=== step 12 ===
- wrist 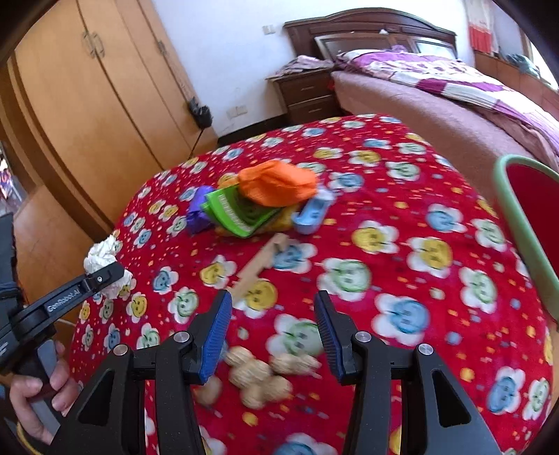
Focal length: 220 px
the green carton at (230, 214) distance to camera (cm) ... 19.6
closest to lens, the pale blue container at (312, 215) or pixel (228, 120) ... pale blue container at (312, 215)
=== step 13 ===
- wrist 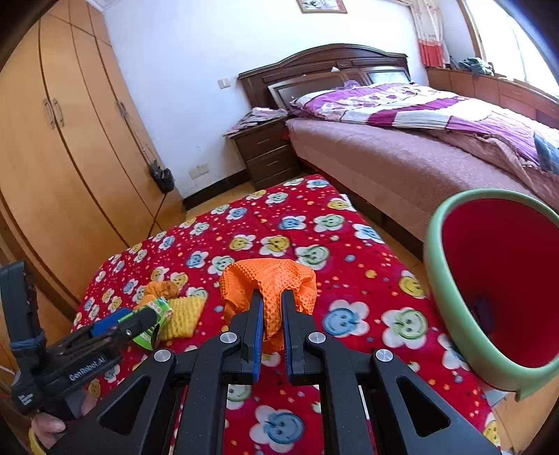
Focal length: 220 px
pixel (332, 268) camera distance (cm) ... 20.7
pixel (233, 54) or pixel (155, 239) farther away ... pixel (233, 54)
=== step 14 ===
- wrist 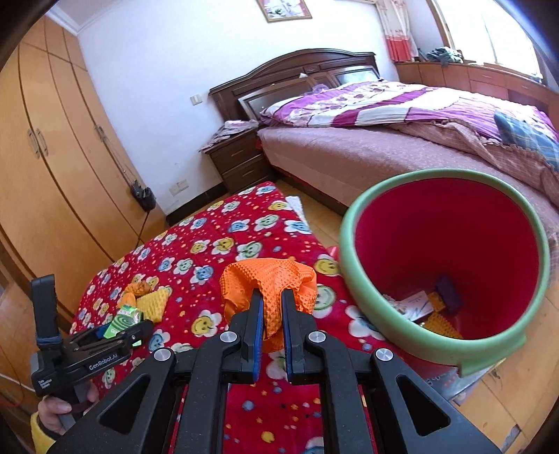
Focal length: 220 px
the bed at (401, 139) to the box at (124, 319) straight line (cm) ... 90.4
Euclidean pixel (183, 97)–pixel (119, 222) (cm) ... 125.2
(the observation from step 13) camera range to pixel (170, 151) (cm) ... 162.7
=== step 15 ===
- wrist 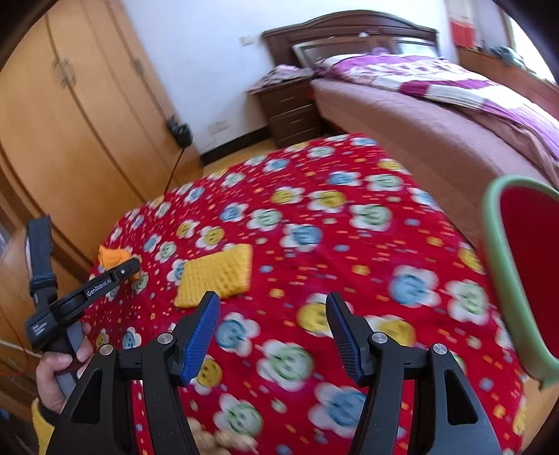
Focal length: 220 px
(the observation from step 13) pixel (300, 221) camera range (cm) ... 28.6
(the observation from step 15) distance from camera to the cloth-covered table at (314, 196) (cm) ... 24.1
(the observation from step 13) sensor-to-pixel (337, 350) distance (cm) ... 6.7
